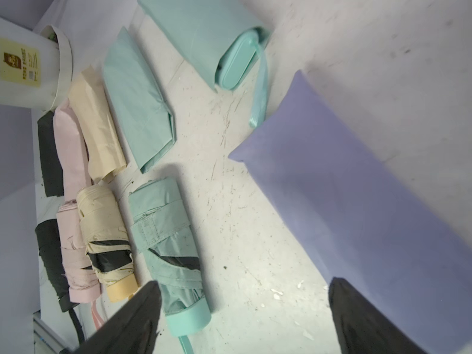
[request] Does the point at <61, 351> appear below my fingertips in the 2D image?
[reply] yes
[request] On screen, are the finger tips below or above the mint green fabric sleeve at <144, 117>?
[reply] below
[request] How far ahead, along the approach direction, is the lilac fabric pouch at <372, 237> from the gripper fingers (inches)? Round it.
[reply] about 2 in
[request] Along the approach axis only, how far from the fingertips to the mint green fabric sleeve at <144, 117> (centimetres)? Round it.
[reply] about 20 cm
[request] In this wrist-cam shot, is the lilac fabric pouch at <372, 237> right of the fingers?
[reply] yes
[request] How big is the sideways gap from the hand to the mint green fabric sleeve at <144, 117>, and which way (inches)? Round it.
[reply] 5 in left
